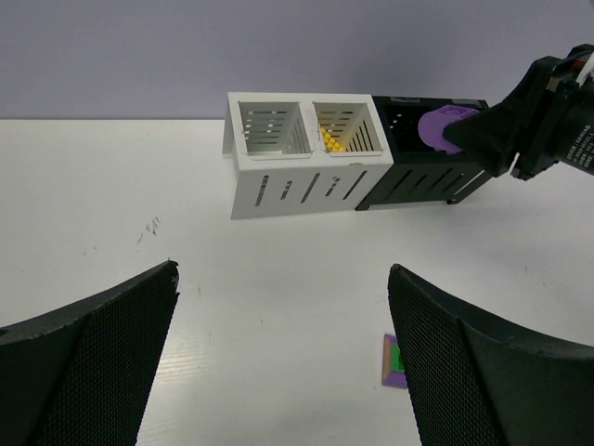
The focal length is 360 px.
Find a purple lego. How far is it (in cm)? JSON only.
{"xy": [433, 121], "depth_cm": 38.7}
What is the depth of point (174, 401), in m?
0.396
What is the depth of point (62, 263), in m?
0.428
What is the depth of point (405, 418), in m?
0.444
